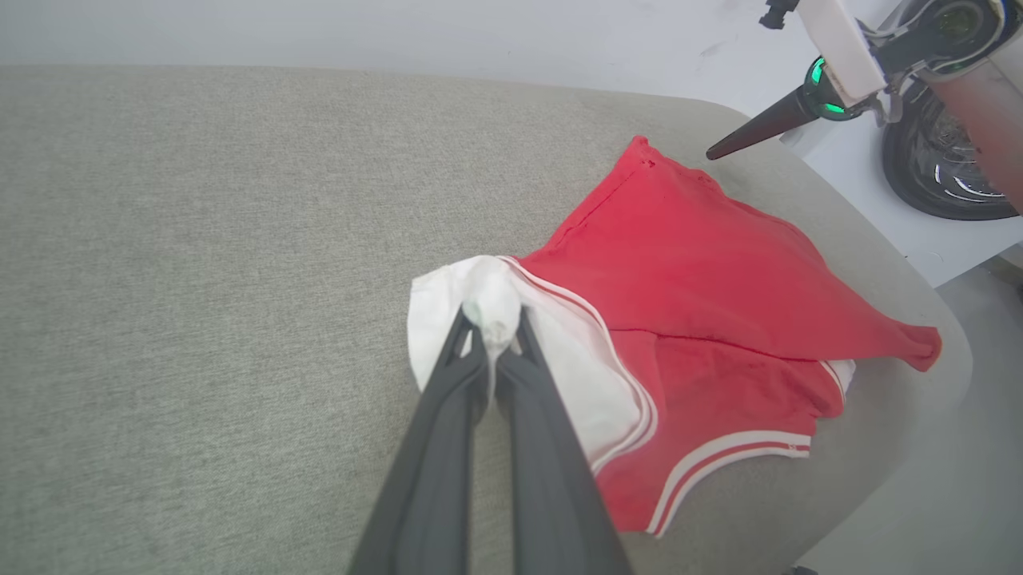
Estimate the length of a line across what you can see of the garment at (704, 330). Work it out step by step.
Actual size ≈ 25.1 cm
Edges: (599, 185), (797, 457)
Size in pixels = √((797 − 599)² + (457 − 185)²) = 336 px
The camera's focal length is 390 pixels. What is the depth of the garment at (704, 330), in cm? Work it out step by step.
Distance from the camera = focal length × actual size / size in pixels = 390 × 25.1 / 336 = 29.1 cm
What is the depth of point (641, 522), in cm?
20.0
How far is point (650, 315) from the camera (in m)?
0.269
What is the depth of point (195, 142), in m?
0.266
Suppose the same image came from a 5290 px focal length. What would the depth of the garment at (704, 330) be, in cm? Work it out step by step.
Distance from the camera = focal length × actual size / size in pixels = 5290 × 25.1 / 336 = 395.2 cm
